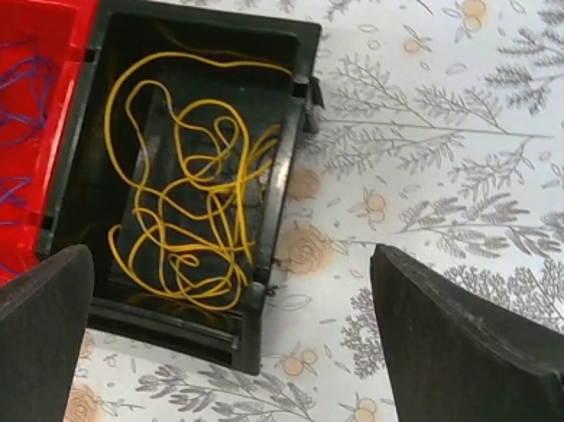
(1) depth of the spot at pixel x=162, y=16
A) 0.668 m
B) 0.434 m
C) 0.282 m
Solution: C
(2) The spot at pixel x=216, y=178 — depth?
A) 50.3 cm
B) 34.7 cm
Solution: B
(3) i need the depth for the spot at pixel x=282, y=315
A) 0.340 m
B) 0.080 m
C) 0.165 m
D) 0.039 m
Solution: A
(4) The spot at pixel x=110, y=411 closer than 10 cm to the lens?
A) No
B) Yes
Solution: A
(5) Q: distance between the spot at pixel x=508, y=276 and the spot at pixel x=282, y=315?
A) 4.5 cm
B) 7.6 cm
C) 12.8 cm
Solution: C
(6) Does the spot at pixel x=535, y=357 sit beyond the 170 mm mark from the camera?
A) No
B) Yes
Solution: A
